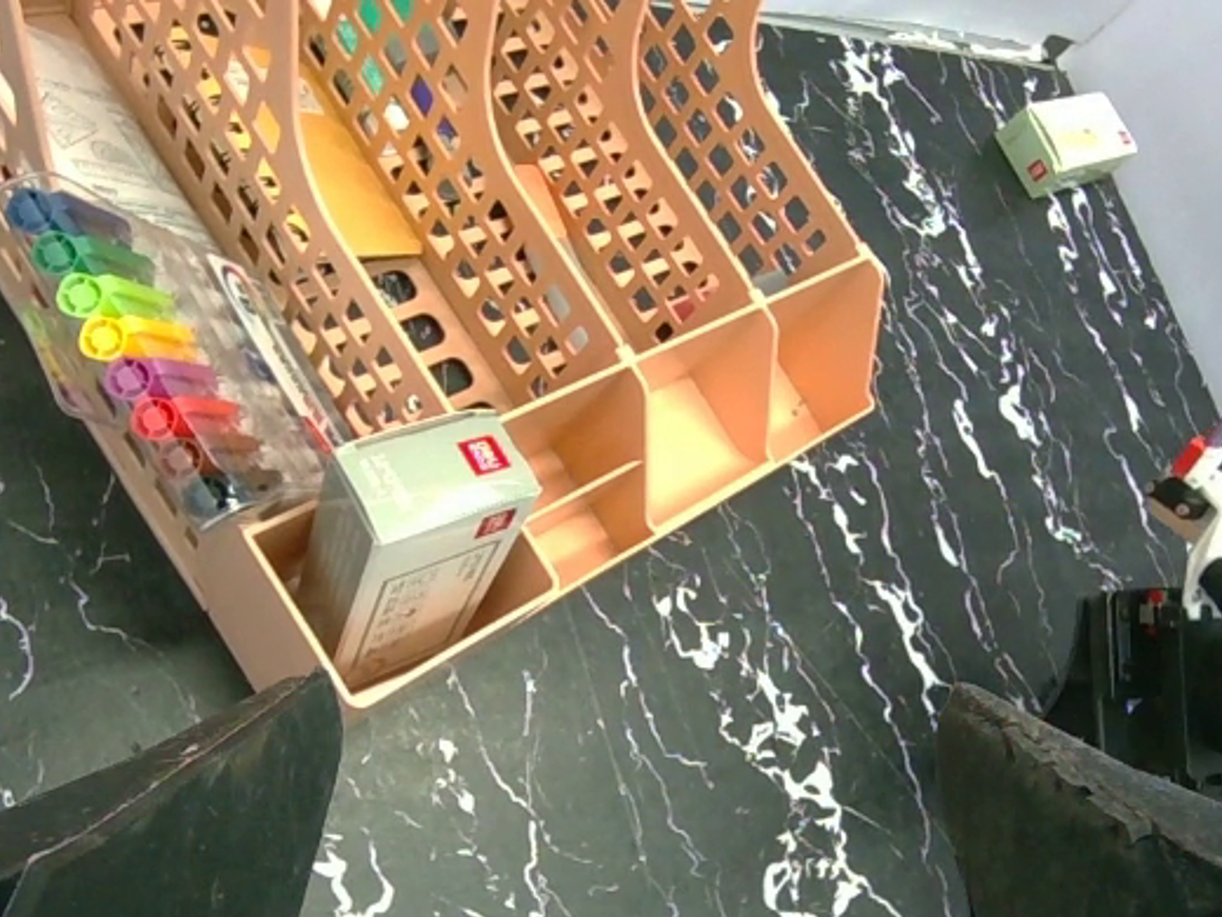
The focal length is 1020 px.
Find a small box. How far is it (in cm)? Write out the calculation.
Pixel: (1068, 142)
Edges: (1042, 102), (1088, 179)
Size in the image = √((1088 − 1042)² + (179 − 102)²) = 90 px
Real size ≈ 6.4 cm
Depth = focal length × real size ÷ size in the image = 1020 × 6.4 ÷ 90 = 72.5 cm
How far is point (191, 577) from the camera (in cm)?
36.8
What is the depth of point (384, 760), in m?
0.389
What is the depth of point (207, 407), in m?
0.283
